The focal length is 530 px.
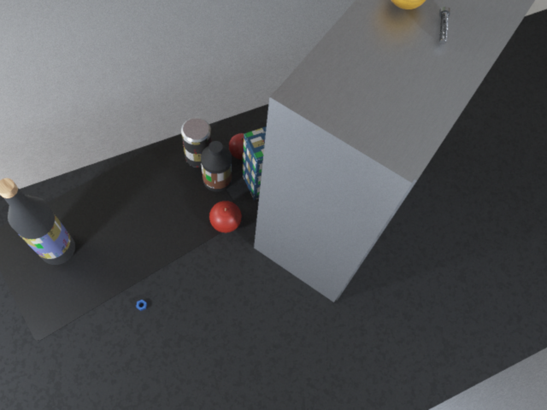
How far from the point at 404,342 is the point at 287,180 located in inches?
19.95

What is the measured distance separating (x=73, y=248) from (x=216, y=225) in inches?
12.58

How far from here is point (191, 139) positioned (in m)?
1.170

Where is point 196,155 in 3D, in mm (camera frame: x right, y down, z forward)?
(-180, -116, 1221)

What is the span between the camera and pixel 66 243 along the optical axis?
1110 millimetres

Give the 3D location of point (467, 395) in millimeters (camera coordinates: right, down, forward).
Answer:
(680, 668, 1852)

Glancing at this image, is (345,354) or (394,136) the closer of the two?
(394,136)

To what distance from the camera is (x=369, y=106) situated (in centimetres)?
70.4

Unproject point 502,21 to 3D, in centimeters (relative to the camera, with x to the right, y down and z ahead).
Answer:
(34.1, -27.2, 78.8)

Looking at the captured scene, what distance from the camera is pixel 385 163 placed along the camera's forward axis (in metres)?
0.666

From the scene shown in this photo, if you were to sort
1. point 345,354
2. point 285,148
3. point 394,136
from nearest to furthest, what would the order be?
point 394,136, point 285,148, point 345,354

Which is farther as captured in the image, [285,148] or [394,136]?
[285,148]

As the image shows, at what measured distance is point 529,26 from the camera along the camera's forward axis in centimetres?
156.1

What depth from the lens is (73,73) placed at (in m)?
2.332

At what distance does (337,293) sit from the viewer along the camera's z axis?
1105 mm

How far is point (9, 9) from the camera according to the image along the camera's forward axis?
2464mm

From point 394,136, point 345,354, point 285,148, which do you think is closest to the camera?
point 394,136

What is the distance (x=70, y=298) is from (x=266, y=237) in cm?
43.9

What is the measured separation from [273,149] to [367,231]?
193 millimetres

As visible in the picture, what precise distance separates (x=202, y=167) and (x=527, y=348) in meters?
0.810

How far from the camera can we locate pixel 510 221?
1.276 metres

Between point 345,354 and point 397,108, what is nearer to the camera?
point 397,108

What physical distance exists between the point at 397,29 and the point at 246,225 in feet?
1.963
